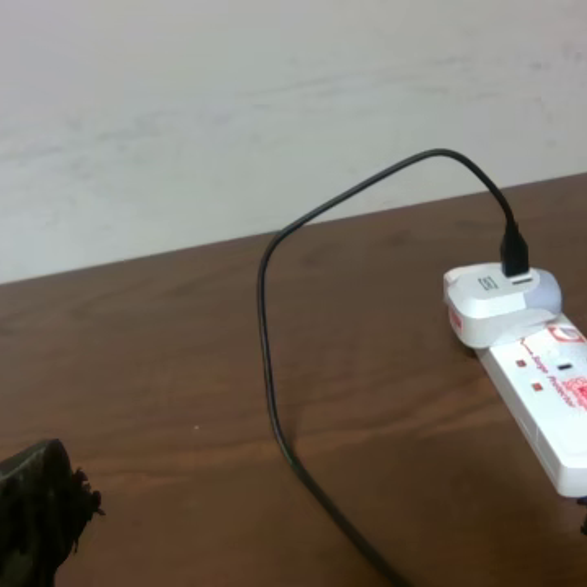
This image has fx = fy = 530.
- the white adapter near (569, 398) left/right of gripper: right
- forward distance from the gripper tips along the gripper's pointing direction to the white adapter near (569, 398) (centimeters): 17.4
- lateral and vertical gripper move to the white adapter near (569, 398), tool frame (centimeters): right 13.5, down 10.7
